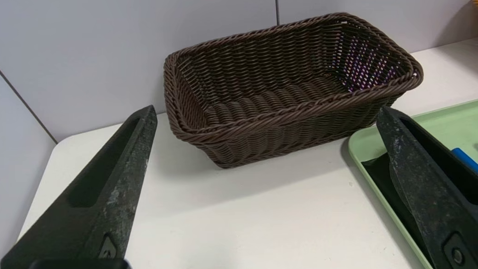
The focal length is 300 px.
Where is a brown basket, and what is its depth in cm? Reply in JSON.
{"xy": [275, 89], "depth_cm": 49.3}
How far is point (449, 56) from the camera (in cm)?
51.4
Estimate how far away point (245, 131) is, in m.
0.306
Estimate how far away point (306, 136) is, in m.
0.375
